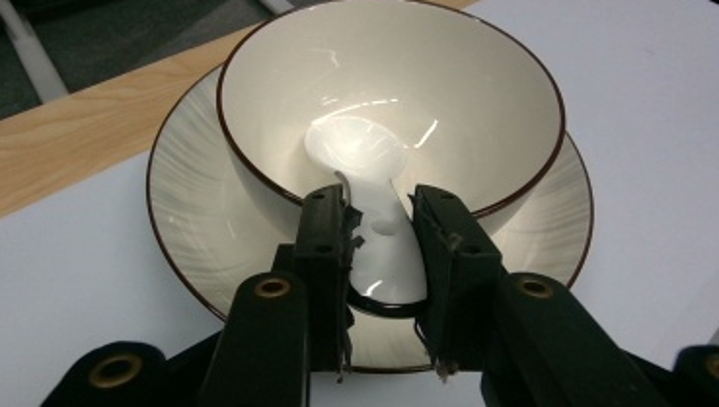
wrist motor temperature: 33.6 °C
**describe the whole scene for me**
A cream bowl with a thin brown rim sits on a similar plate, and a white spoon leans in the bowl with its handle between the gripper's black fingers. The dishes are on a white surface, with some light wood and a dark floor visible at the upper left.

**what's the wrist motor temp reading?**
33.6 °C

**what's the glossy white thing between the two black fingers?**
It's a white spoon, with its scoop end in the bowl.

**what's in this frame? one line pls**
A black two-finger gripper is at a white spoon that rests in a cream bowl with a dark rim, sitting on a matching plate.

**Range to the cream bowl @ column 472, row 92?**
6.9 inches

